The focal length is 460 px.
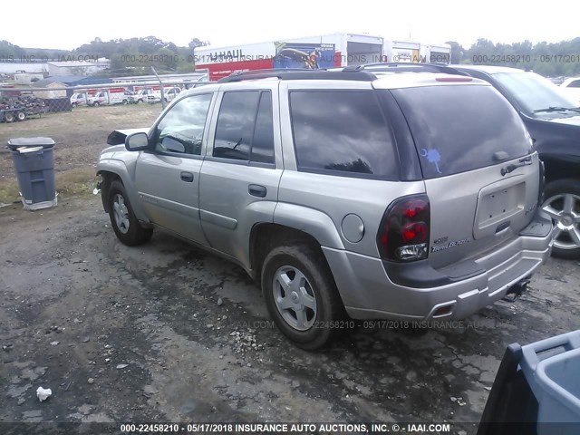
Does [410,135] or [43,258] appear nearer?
[410,135]

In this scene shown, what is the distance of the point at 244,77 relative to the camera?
3.98 meters

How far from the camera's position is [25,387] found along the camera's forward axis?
3125 millimetres

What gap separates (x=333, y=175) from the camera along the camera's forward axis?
2.94m

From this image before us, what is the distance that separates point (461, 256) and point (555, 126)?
9.26ft

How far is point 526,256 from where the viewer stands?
10.8 feet

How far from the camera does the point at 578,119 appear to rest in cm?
500

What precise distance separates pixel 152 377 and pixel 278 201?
149 cm

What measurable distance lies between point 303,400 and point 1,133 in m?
21.7

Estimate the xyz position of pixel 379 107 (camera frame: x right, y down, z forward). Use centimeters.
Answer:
(54, -66, 278)

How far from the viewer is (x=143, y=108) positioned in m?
30.8

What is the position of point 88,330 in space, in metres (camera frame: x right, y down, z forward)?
(-1.66, 0.93, 3.81)

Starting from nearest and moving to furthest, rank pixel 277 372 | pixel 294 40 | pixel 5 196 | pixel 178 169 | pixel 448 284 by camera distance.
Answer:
pixel 448 284
pixel 277 372
pixel 178 169
pixel 5 196
pixel 294 40

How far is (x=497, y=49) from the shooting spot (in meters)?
32.5

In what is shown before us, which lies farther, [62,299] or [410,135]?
[62,299]

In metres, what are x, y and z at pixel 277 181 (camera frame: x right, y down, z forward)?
(-0.09, -0.25, 3.24)

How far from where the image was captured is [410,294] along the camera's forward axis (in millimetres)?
2639

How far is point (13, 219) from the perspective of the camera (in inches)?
275

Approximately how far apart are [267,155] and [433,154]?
1.21 m

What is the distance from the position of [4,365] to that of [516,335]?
3.79m

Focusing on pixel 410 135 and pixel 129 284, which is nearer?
pixel 410 135

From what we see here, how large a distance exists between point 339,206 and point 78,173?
8.61m

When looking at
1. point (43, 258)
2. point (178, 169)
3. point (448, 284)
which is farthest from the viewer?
point (43, 258)
